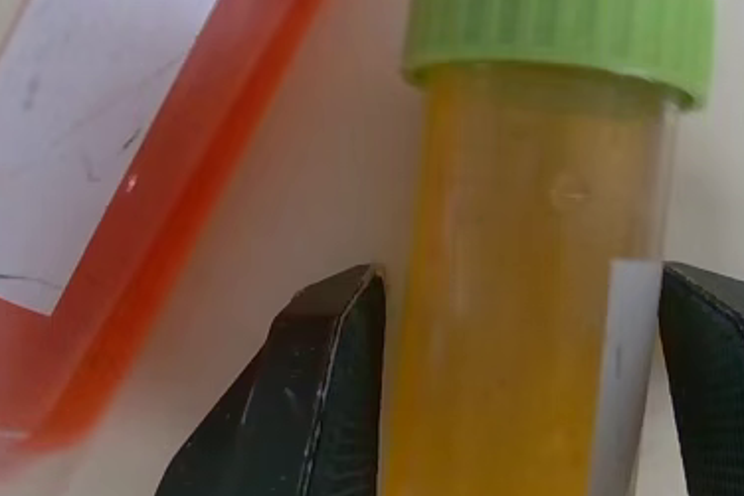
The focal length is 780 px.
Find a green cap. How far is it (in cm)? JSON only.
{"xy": [604, 12], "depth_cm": 8.2}
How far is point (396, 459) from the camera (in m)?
0.092
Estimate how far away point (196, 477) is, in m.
0.065
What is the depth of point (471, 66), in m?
0.086
